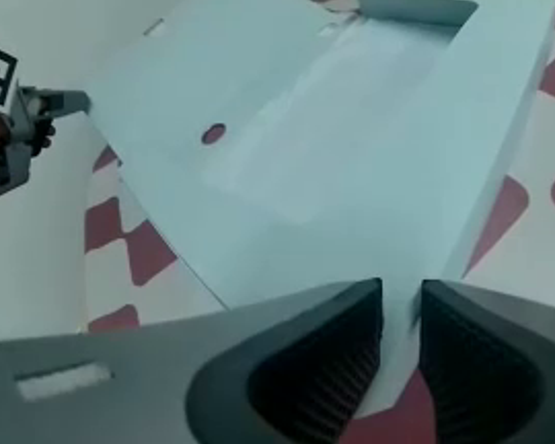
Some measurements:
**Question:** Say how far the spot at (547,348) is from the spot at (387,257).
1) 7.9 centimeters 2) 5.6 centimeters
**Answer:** 1

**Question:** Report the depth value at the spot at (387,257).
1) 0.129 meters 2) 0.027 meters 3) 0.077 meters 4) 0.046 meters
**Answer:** 1

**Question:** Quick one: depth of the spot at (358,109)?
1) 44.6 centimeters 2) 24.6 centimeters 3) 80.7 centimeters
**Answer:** 2

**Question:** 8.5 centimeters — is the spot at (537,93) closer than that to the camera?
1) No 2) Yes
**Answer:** 1

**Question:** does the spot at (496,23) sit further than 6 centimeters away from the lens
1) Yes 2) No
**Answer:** 1

